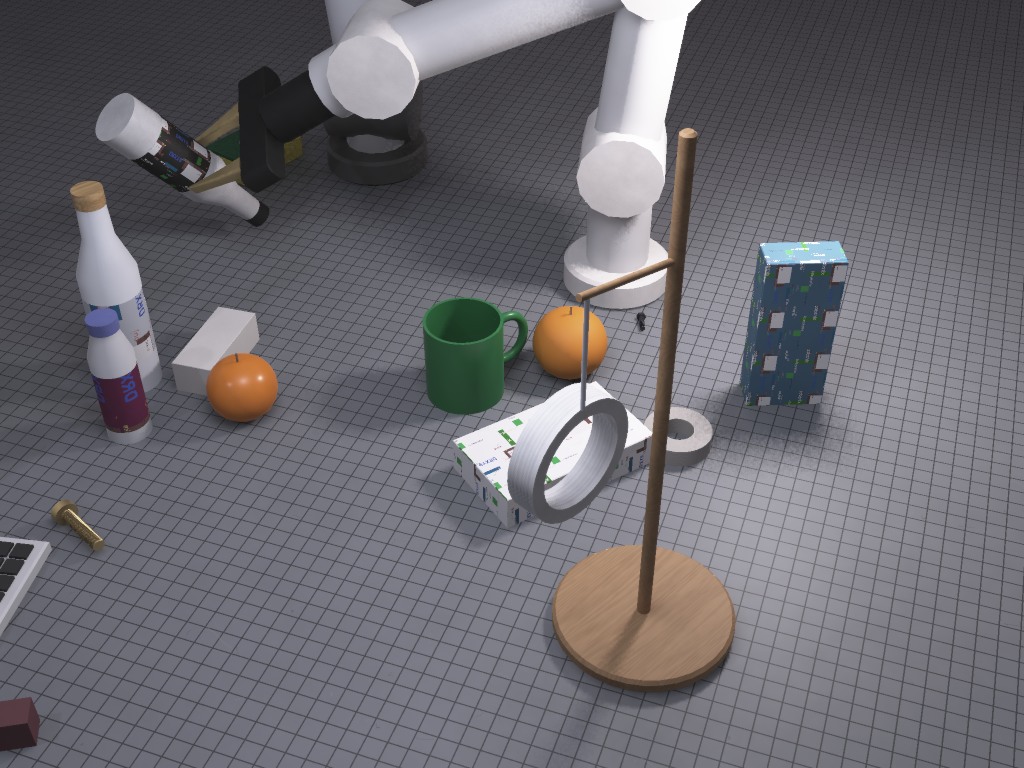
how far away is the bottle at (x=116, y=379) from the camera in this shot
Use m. About 1.19 m.
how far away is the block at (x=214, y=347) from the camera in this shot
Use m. About 1.31 m.
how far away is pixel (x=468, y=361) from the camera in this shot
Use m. About 1.23 m.
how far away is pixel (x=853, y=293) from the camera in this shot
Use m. About 1.45 m.
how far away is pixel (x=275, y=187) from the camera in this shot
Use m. About 1.64 m.
